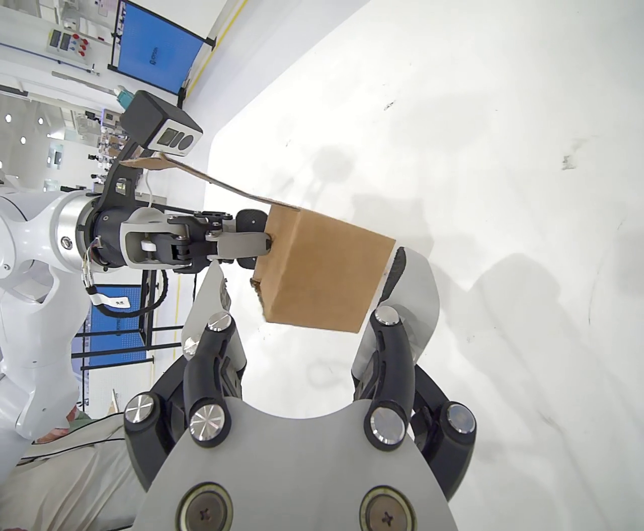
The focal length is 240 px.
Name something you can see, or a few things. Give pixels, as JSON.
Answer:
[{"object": "carton", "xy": [322, 272]}]

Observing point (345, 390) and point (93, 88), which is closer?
point (345, 390)

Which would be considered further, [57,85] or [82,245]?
[57,85]

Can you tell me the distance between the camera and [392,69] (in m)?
0.234

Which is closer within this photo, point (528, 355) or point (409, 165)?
point (528, 355)

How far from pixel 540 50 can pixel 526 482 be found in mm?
290

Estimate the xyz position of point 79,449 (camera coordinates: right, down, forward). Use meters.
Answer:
(-0.683, 0.573, 0.673)

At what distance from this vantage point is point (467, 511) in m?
0.155

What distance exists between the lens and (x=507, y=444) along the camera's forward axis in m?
0.144

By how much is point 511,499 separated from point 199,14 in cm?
392.3

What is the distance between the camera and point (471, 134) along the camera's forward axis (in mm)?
176

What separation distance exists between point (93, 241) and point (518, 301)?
0.325 m

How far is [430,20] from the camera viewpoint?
0.665 feet

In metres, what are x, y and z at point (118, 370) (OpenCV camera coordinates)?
(-2.716, 1.603, 3.424)

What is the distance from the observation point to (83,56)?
2.896 m

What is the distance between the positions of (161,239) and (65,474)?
909 mm

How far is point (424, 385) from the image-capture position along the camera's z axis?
0.076 metres

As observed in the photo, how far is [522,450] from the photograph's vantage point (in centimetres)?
13.7
